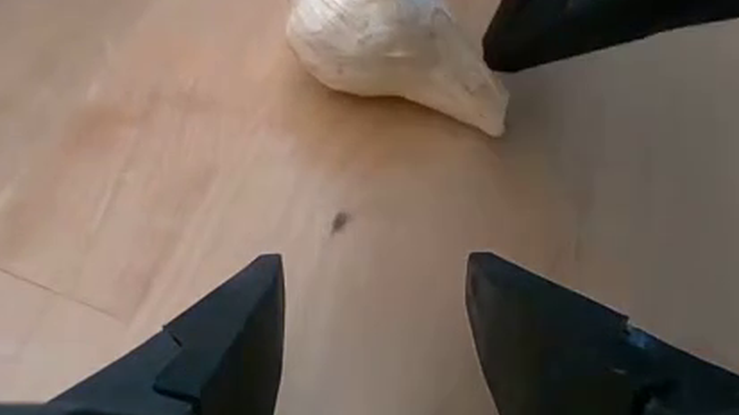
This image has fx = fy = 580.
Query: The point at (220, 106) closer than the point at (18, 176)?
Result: No.
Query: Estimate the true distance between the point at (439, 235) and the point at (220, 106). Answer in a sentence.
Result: A straight line from the point at (439, 235) to the point at (220, 106) would be 71 mm long.
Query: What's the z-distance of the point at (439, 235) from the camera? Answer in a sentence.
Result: The camera is separated from the point at (439, 235) by 149 mm.
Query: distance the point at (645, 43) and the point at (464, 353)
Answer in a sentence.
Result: The Euclidean distance from the point at (645, 43) to the point at (464, 353) measures 133 mm.
